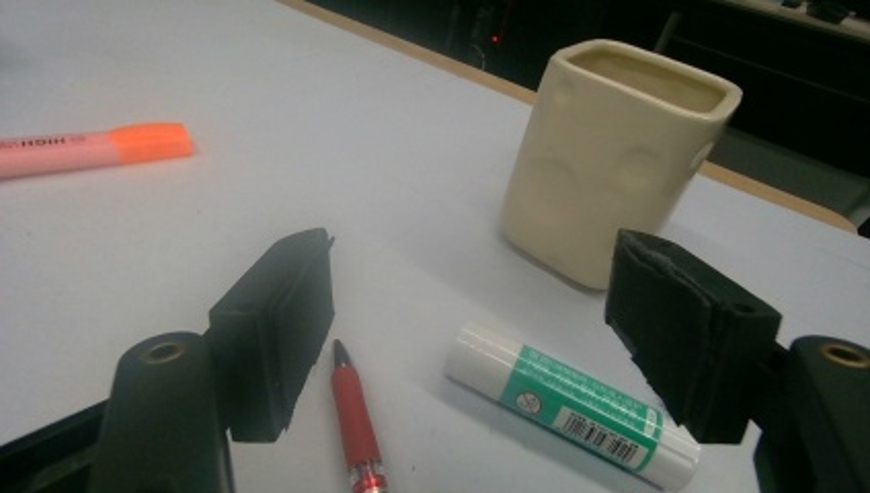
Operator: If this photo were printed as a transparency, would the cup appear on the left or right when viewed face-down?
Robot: Left
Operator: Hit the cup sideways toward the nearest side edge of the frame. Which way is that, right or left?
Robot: Right
